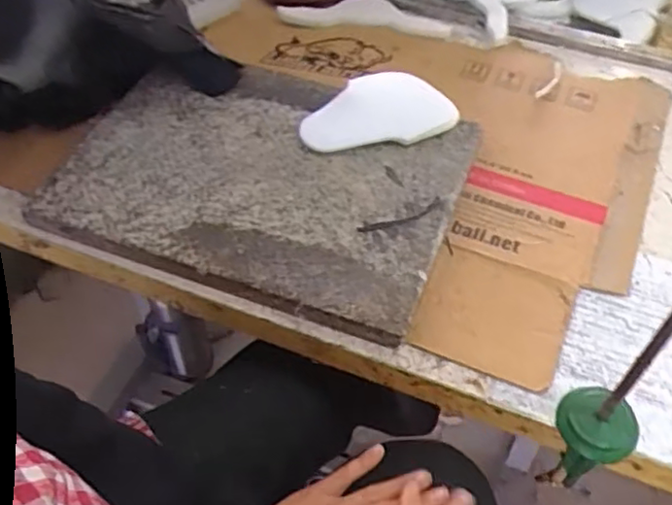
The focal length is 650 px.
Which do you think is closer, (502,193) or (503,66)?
(502,193)

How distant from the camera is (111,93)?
2.540ft

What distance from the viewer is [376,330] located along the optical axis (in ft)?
1.840

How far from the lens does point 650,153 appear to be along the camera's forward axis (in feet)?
2.416

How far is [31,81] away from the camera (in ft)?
2.080

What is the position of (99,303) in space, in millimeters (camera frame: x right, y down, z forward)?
(-507, 109, 1401)

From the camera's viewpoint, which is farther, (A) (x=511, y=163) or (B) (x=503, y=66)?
(B) (x=503, y=66)

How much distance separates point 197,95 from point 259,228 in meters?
0.223

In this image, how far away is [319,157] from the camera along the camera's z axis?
686 millimetres

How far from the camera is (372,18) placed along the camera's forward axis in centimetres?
89.9

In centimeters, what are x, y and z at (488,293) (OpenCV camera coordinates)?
(14.2, 3.8, 60.6)

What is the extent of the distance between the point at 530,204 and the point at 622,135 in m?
0.166

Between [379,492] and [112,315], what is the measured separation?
0.992 meters

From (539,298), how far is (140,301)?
96.7 centimetres

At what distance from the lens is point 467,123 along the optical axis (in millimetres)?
721

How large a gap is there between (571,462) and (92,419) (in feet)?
1.295

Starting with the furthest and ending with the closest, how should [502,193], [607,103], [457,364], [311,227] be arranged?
[607,103] > [502,193] > [311,227] > [457,364]

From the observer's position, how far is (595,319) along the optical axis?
1.954 ft

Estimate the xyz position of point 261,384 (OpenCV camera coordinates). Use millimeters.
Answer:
(-75, 132, 657)

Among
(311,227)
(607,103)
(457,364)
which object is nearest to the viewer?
(457,364)

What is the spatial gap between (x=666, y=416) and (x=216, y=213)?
0.438 meters

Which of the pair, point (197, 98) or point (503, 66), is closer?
point (197, 98)

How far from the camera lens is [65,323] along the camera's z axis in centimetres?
143.0
